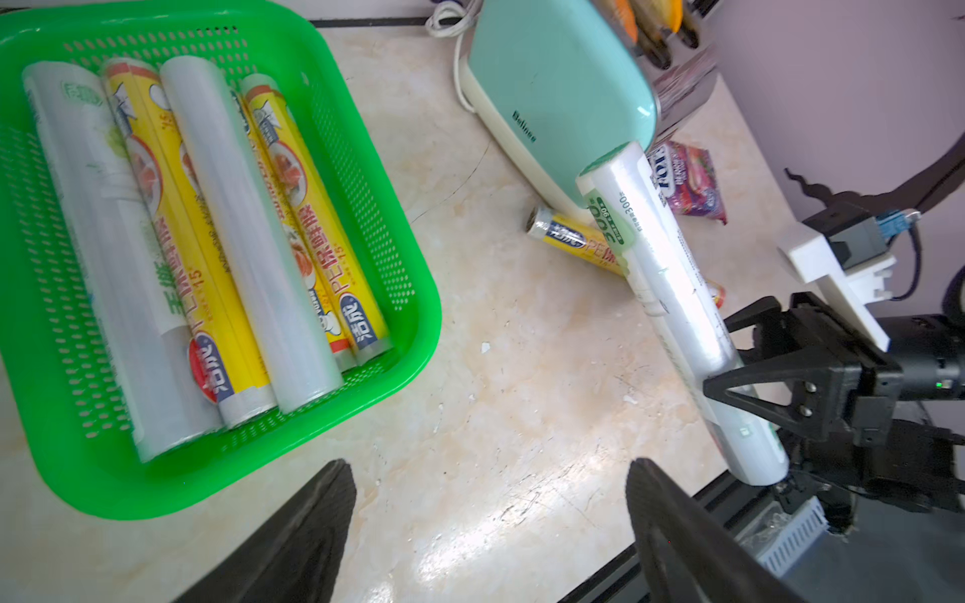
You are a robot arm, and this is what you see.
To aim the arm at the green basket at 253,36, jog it twenty-three centimetres left and fifteen centimetres up.
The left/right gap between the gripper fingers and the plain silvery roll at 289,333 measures fifteen centimetres left.
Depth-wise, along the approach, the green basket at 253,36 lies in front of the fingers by thirty-four centimetres.
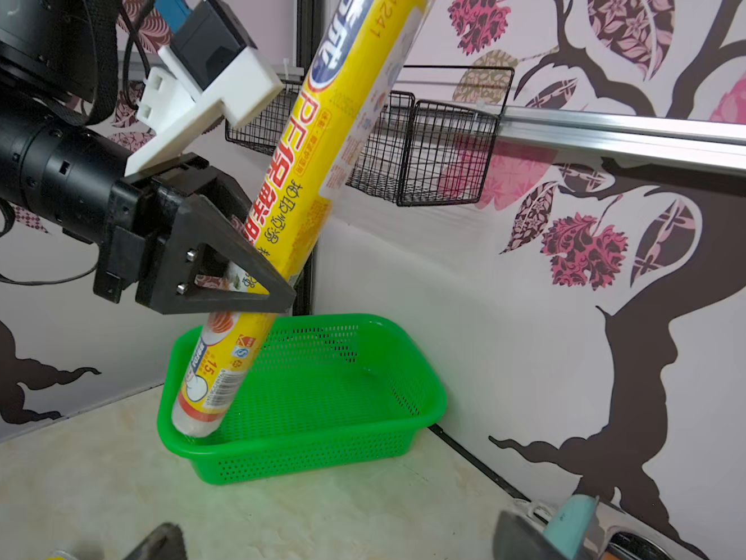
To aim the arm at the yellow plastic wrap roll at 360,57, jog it one centimetre right and eleven centimetres up.
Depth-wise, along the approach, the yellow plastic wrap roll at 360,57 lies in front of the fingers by sixteen centimetres.
